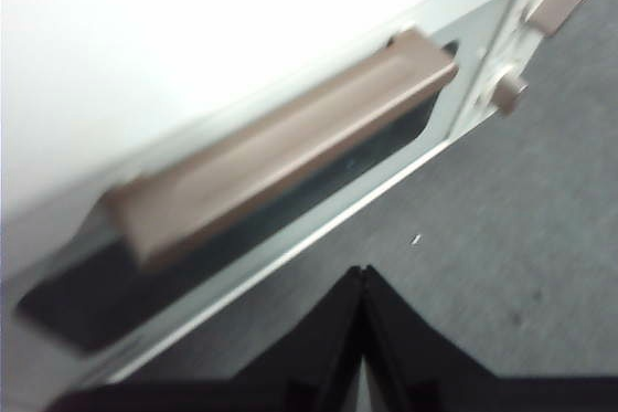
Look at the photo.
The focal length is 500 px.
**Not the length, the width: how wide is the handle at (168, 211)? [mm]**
Somewhere near 27 millimetres.

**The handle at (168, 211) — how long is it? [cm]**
It's 13.5 centimetres long.

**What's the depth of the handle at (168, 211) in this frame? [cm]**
Around 15.8 centimetres.

